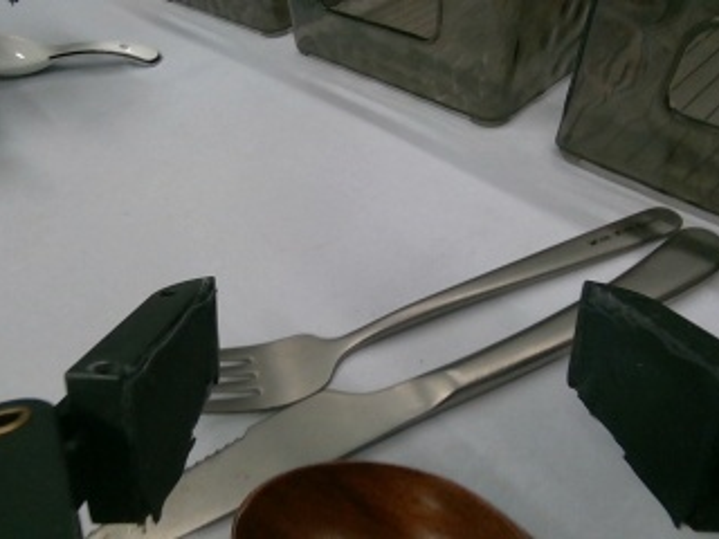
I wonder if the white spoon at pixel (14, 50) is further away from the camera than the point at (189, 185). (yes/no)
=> Yes
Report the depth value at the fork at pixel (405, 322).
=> 157 mm
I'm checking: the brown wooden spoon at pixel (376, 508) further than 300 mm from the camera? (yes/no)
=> No
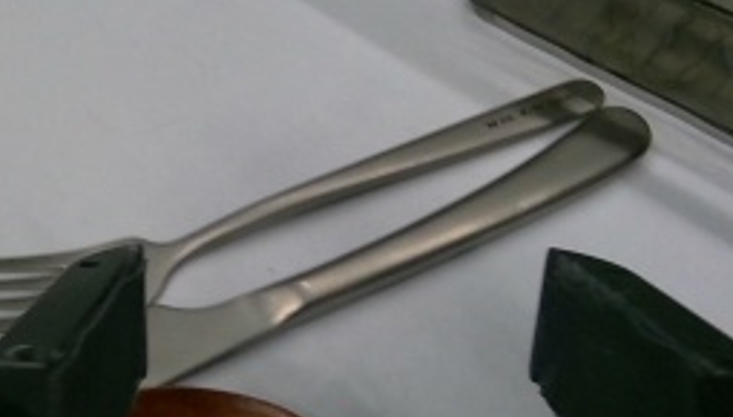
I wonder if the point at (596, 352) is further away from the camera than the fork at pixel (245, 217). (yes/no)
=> No
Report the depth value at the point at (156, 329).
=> 142 mm
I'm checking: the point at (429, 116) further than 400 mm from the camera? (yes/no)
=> No
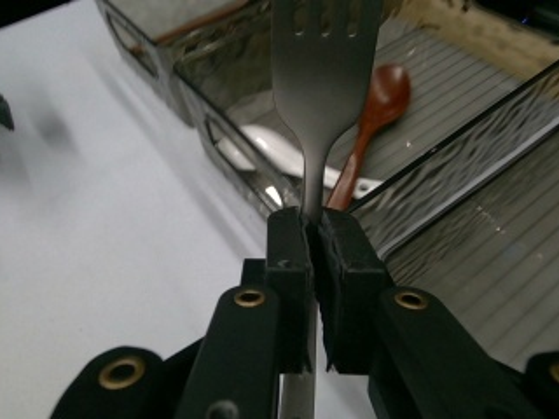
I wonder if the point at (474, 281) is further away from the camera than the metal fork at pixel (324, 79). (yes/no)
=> Yes
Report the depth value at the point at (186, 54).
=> 261 mm
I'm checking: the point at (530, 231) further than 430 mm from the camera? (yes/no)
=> No
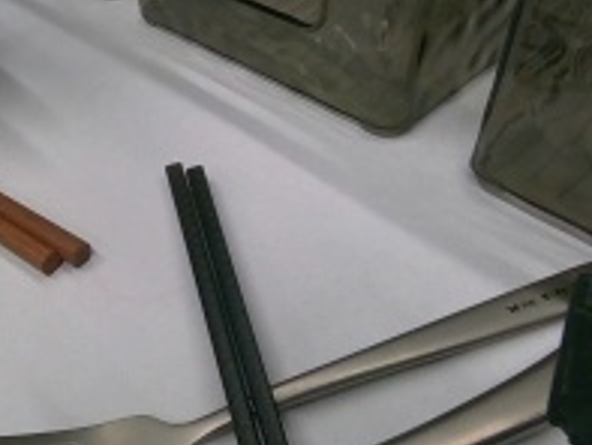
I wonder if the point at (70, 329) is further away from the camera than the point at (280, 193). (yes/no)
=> No
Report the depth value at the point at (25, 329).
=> 182 mm
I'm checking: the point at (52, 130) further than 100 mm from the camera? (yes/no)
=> Yes
